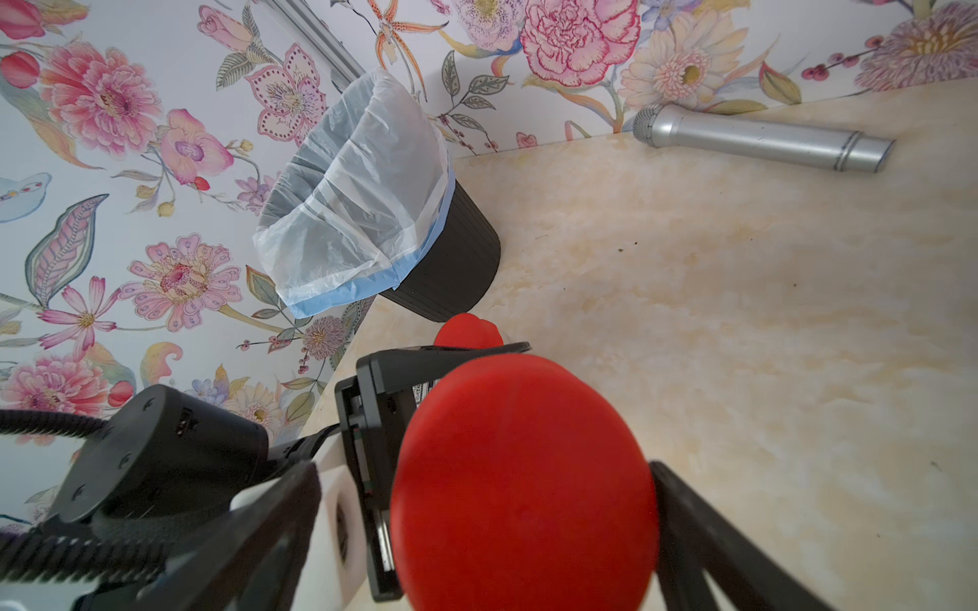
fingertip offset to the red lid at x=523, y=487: right: 1.0 centimeters, up: 1.6 centimeters, back: 1.1 centimeters
